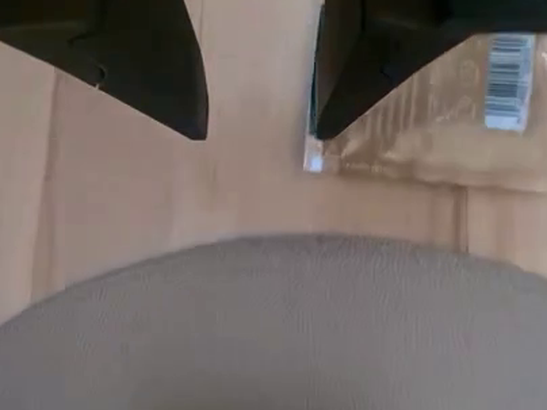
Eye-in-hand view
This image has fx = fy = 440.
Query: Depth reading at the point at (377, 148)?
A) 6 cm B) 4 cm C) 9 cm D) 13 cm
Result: D) 13 cm
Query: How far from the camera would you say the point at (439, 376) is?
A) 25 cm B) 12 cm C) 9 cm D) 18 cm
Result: B) 12 cm
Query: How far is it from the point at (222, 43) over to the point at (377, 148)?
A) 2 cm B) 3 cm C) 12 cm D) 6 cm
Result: D) 6 cm
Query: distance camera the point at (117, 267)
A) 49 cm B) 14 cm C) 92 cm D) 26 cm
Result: B) 14 cm
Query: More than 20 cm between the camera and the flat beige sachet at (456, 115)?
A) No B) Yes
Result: A) No
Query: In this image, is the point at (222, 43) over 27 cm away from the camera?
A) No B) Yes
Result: A) No
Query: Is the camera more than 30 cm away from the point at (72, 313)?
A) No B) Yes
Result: A) No
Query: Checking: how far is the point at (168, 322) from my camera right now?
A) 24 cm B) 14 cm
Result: B) 14 cm
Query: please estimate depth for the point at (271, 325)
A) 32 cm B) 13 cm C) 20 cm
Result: B) 13 cm
